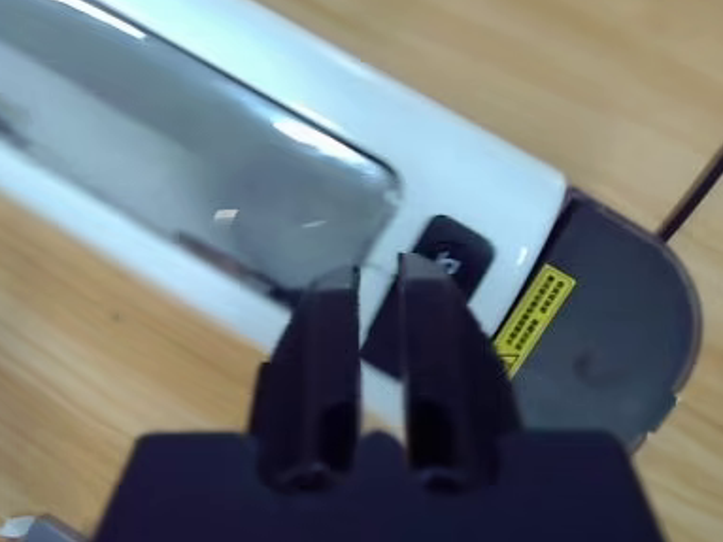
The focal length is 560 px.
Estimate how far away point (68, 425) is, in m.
0.42
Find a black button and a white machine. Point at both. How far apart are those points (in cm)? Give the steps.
Black button: pixel (450, 244), depth: about 14.9 cm
White machine: pixel (153, 112), depth: about 15.4 cm
Difference in the image plane: about 8.9 cm
Depth difference = 15.4 - 14.9 = 0.5 cm
Straight-line distance = sqrt(difference in the image plane^2 + depth difference^2) = sqrt(8.9^2 + 0.5^2) = 8.9 cm
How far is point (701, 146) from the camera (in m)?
0.34
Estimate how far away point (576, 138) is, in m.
0.35
